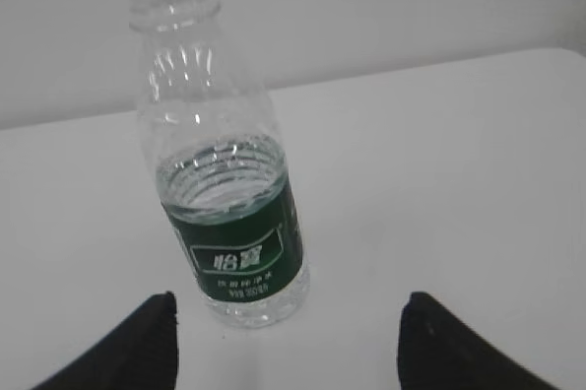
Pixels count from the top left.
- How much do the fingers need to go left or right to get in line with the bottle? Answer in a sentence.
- My estimate is 27 mm to the left.
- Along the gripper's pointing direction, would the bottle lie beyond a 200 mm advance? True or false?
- false
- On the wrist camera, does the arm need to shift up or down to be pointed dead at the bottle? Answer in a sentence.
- Go up.
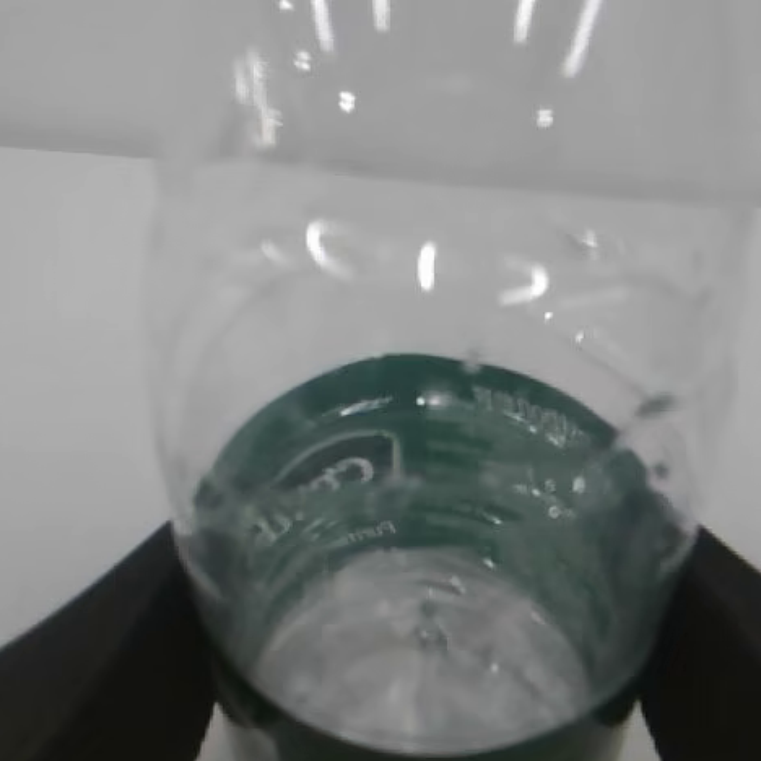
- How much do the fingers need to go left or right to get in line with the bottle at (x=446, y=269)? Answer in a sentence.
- My estimate is 14 mm to the right.
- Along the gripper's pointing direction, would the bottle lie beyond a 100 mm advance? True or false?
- true
